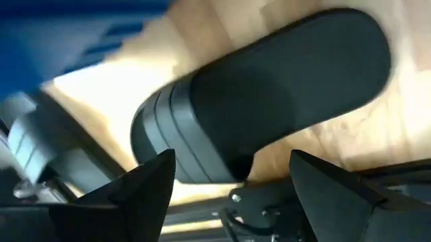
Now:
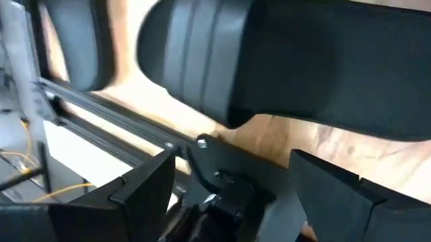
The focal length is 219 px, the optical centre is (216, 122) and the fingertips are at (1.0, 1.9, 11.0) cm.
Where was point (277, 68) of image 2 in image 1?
[241, 114]
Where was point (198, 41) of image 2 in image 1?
[174, 138]
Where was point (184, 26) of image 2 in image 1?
[158, 132]
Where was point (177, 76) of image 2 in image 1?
[181, 171]
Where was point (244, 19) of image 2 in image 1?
[190, 106]
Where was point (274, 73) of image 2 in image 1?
[242, 119]
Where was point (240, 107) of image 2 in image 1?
[238, 156]
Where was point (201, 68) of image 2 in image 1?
[191, 156]
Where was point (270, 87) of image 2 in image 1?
[247, 129]
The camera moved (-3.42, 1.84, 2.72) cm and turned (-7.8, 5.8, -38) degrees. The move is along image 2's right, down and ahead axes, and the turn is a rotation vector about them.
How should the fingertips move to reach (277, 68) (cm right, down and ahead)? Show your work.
Same point in image 1: (241, 114)
Lens distortion: small
Without the rotation = (241, 114) rotated by (7.8, -5.8, 38) degrees = (230, 96)
Shift in x = 230 − 277 = -47 px
Pixels from centre = 230 − 216 = 14 px
Depth = (focal length × move right − pixels from centre × move ahead) ÷ shift = (219 × (-3.42) − 14 × 2.72) ÷ (-47) = (-748.98 − 38.08) ÷ (-47) = -787.06 ÷ (-47) = 16.7 cm
Right of the camera = (x − centre x) × depth ÷ focal length = (277 − 216) × 16.7 ÷ 219 = 4.7 cm
Down from the camera = (y − centre y) × depth ÷ focal length = (68 − 122) × 16.7 ÷ 219 = -4.1 cm
From the fingertips = (right, down, depth) − fingertips = (4.7, -4.1, 16.7) − (1.0, 1.9, 11.0) = (3.7, -6.0, 5.7) cm
Would the fingertips close on that exact spot? no
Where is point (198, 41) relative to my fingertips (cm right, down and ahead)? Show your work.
Same point in image 1: (174, 138)
Lens distortion: small
Without the rotation = (174, 138) rotated by (7.8, -5.8, 38) degrees = (160, 73)
Shift in x = 160 − 198 = -38 px
Pixels from centre = 160 − 216 = -56 px
Depth = (focal length × move right − pixels from centre × move ahead) ÷ shift = (219 × (-3.42) − (-56) × 2.72) ÷ (-38) = (-748.98 − (-152.32)) ÷ (-38) = -596.66 ÷ (-38) = 15.7 cm
Right of the camera = (x − centre x) × depth ÷ focal length = (198 − 216) × 15.7 ÷ 219 = -1.3 cm
Down from the camera = (y − centre y) × depth ÷ focal length = (41 − 122) × 15.7 ÷ 219 = -5.8 cm
From the fingertips = (right, down, depth) − fingertips = (-1.3, -5.8, 15.7) − (1.0, 1.9, 11.0) = (-2.3, -7.7, 4.7) cm
Would the fingertips close on that exact spot? no
